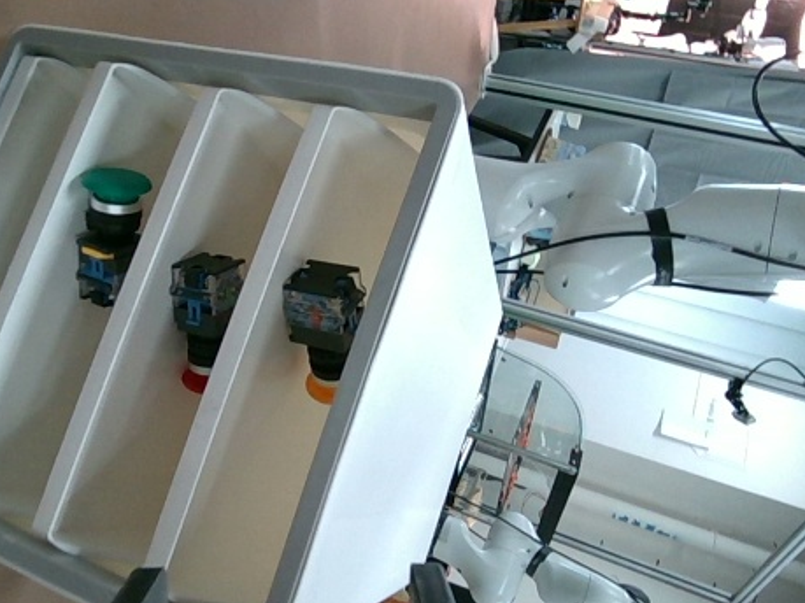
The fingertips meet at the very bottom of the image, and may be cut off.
Q: If you want to line up with the top drawer at (346, 493), is it a left or a right move?
A: Easy: right.
Q: Along the tool's pointing axis, how far past the tip is the button at (323, 309)?
A: Roughly 195 millimeters ahead of the tips.
Q: How far does the TCP still need to travel forward to reach the level of the top drawer at (346, 493)?
A: Estimated 148 millimeters.
Q: Where do I need to move, side to side and up and down, to be pointing at the button at (323, 309)?
A: Correction is 5 millimeters right and 63 millimeters up.
